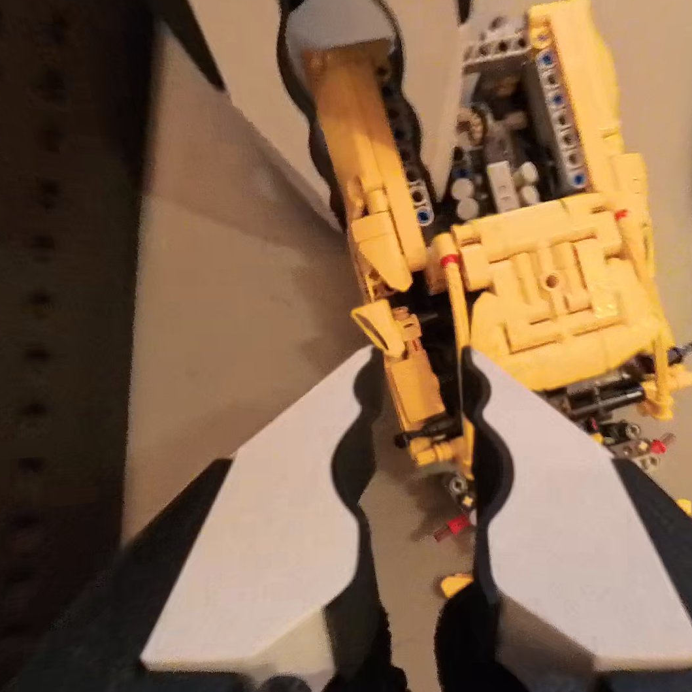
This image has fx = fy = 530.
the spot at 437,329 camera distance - 20.5cm
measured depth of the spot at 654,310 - 18.3cm
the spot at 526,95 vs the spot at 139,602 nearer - the spot at 139,602
